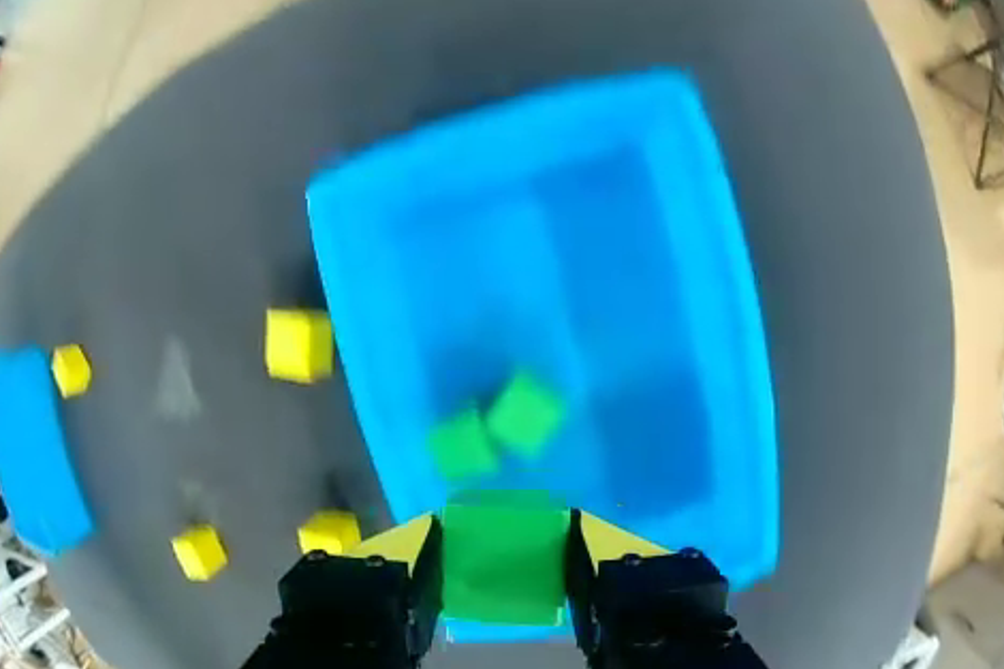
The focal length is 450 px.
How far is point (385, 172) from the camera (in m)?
0.165
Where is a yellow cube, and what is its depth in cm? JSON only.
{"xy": [300, 358], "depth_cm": 22.5}
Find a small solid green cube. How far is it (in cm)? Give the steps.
Position in the image: (528, 411)
Opposite edges: (502, 446), (546, 388)
Apparent size = sqrt((546 - 502)**2 + (446 - 388)**2) = 73 px
True size ~ 3.5 cm
Depth = focal length * true size / apparent size = 450 * 3.5 / 73 = 21.6 cm
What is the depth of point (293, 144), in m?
0.237
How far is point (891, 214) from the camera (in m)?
0.212
